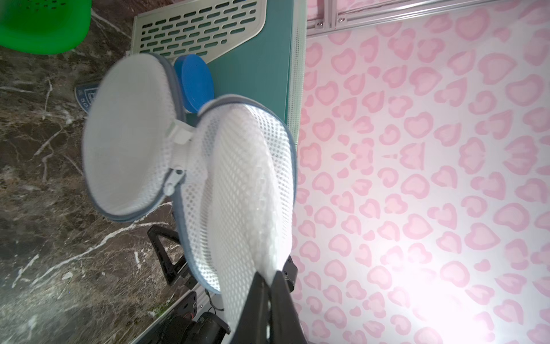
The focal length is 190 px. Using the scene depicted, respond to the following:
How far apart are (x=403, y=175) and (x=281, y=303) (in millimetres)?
641

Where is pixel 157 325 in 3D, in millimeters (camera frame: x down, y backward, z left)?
(329, -440, 253)

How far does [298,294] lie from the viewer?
70.0 cm

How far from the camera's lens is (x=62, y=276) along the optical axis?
0.918ft

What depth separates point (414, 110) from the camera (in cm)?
55.2

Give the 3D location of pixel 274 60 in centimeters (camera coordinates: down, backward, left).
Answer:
(-15.0, -27.5, -0.9)

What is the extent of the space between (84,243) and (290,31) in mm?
440

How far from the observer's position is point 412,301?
1.906 ft

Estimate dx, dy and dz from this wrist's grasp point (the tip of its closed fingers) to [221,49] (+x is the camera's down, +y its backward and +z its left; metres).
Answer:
(-0.232, -0.209, 0.074)

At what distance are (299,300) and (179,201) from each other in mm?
711

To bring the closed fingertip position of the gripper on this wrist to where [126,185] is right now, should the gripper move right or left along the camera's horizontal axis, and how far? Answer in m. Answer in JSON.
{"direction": "left", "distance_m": 0.119}

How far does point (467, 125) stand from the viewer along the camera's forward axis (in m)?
0.517

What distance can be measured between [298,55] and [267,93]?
6.7 cm

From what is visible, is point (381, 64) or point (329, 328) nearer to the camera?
point (381, 64)

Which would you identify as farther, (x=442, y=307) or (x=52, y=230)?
(x=442, y=307)

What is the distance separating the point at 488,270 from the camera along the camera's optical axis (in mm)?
521

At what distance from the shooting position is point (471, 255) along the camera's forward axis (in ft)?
1.746

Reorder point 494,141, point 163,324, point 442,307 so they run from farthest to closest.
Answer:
1. point 442,307
2. point 494,141
3. point 163,324

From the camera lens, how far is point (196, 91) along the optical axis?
9.75 inches

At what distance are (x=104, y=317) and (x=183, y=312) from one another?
0.212 metres

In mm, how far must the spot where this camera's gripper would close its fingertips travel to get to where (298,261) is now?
655

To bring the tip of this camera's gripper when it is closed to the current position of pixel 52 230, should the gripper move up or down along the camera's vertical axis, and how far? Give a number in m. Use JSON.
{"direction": "down", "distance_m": 0.026}

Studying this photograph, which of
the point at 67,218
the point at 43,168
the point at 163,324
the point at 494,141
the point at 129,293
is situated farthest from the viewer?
the point at 494,141

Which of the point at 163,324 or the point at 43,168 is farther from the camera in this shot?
the point at 163,324

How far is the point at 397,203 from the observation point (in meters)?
0.581

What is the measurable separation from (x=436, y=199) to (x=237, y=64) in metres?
0.630

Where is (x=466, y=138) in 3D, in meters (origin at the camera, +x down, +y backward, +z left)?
(-0.083, -0.519, -0.538)
